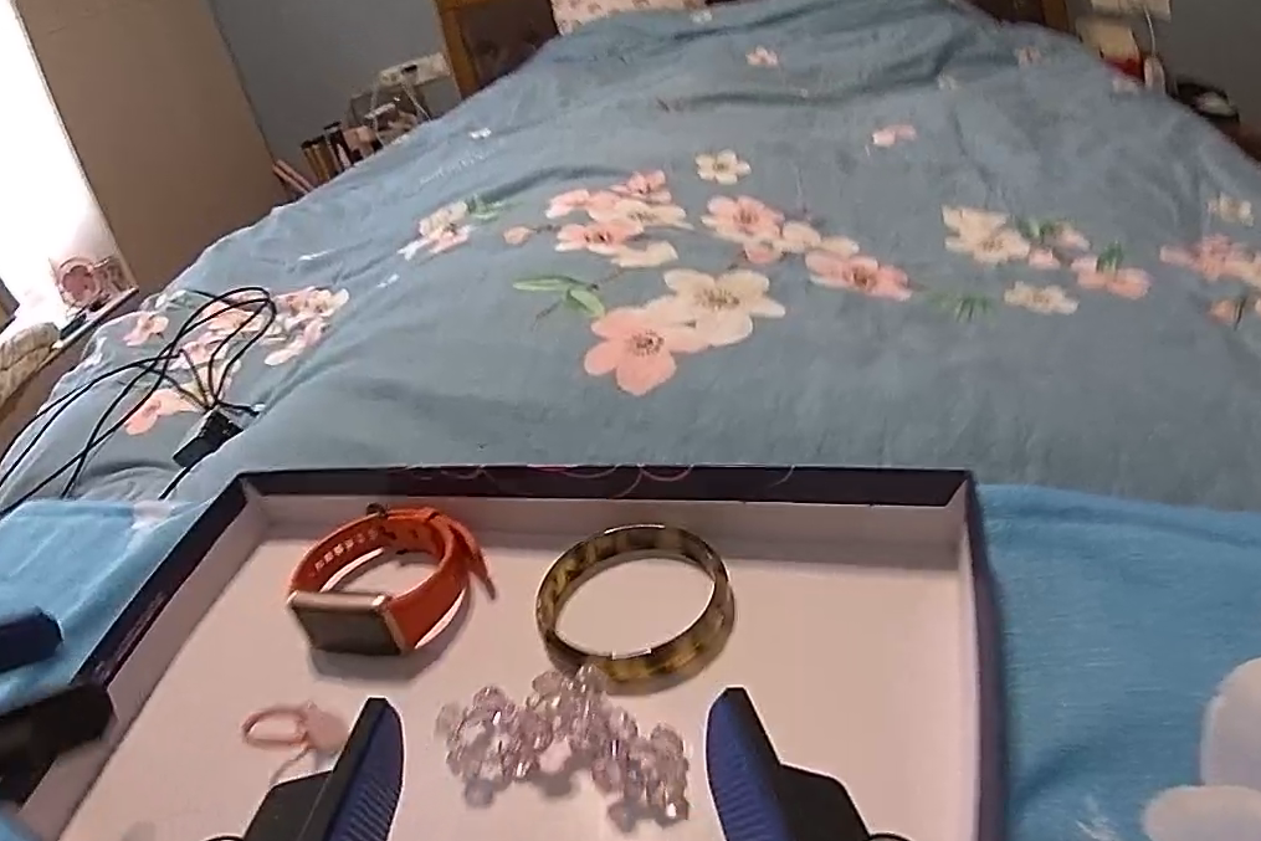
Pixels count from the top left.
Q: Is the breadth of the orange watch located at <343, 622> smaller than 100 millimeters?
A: yes
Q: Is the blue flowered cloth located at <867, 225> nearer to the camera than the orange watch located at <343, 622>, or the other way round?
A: orange watch
